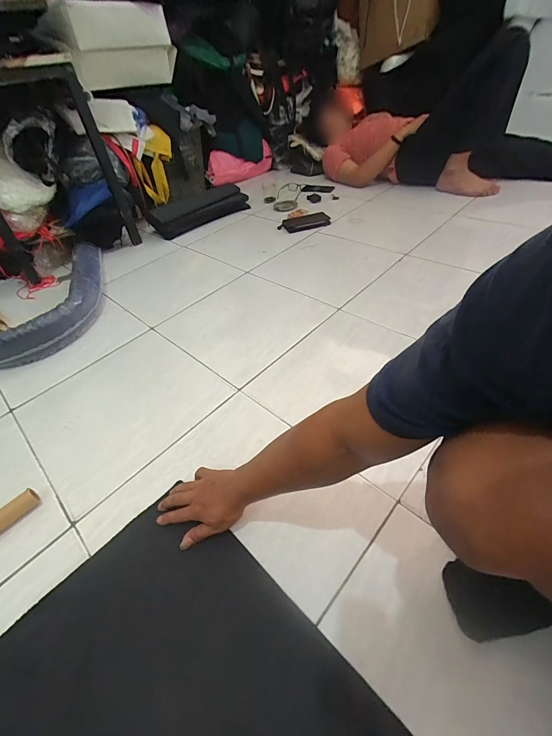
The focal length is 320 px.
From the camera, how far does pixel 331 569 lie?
46.9 centimetres

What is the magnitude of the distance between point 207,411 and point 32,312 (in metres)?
0.81

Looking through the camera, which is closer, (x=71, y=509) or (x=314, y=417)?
(x=314, y=417)

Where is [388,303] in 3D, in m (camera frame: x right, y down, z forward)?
(0.322, -0.184, 0.909)

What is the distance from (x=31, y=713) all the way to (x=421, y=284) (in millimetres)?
1181

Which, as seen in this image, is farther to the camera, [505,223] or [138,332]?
[505,223]

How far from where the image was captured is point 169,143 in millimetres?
1373

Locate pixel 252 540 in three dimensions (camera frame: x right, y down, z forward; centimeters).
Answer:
(-3.8, 27.7, 50.9)

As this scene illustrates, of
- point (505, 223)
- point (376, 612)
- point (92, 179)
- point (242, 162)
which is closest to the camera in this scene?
point (376, 612)

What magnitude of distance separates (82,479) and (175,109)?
1530 millimetres

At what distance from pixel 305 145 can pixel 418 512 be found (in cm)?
191.3

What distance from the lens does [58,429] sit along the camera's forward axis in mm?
709

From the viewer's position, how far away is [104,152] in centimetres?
114.5

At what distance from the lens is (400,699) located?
0.37 meters

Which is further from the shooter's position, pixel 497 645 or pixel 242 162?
pixel 242 162

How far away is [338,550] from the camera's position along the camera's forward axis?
1.596 ft

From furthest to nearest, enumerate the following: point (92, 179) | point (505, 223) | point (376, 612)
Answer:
point (505, 223) → point (92, 179) → point (376, 612)

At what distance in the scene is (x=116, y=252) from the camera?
1.30 metres

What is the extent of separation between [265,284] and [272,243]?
0.33 meters

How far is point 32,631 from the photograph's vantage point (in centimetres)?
44.2

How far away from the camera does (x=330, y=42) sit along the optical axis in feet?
5.08

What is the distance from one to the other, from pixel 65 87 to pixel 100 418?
1050 millimetres

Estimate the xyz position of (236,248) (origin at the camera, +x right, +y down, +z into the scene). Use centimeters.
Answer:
(-15.9, -48.2, 127.7)
